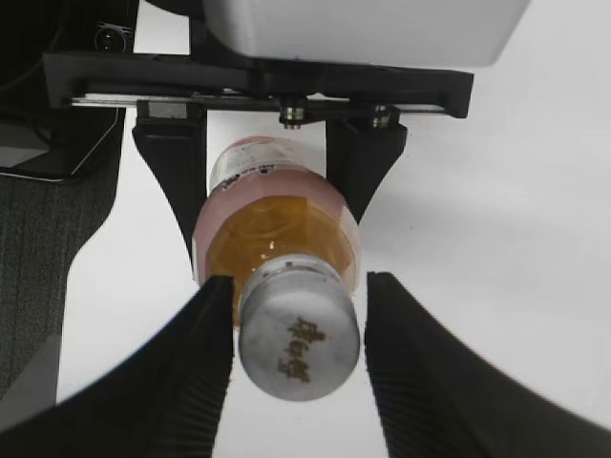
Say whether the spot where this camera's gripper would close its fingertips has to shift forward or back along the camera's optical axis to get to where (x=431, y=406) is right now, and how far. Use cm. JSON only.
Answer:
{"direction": "back", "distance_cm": 5.3}

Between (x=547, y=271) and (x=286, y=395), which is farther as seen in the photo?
(x=547, y=271)

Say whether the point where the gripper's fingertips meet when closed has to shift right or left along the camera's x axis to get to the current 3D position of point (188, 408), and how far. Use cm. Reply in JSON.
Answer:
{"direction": "left", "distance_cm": 1.8}

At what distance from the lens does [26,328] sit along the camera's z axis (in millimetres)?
1112

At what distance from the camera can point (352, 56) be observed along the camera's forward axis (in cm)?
9.9

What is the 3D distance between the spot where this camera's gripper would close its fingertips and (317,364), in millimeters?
18

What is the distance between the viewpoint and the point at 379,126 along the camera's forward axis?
17.8 centimetres

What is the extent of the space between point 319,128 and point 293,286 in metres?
0.229

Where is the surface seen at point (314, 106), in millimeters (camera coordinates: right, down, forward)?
(3, -39, 176)

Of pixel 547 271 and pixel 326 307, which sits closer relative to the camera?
pixel 326 307

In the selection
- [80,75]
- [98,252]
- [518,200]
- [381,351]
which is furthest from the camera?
[518,200]

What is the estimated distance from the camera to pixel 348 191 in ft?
0.619

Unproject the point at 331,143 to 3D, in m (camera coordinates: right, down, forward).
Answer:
(0.010, -0.029, 0.199)

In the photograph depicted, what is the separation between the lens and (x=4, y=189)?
3.415 ft

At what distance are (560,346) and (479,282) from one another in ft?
0.303

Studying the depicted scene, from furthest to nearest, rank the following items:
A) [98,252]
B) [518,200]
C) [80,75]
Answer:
[518,200]
[98,252]
[80,75]

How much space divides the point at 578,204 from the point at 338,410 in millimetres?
242

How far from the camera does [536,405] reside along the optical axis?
2.61 inches

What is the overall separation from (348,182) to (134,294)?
0.669ft

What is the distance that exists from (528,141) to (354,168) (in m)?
0.219

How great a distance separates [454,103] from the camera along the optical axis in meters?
0.191

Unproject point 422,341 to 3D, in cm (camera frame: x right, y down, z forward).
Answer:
(2.1, 2.3, 8.5)

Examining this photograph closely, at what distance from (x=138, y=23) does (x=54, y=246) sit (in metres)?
0.941

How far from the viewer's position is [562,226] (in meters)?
0.362

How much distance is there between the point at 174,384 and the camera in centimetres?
7.3

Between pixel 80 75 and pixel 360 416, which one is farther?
pixel 360 416

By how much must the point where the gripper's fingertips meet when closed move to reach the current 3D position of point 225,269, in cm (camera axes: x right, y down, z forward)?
(-2.3, -0.8, 1.9)
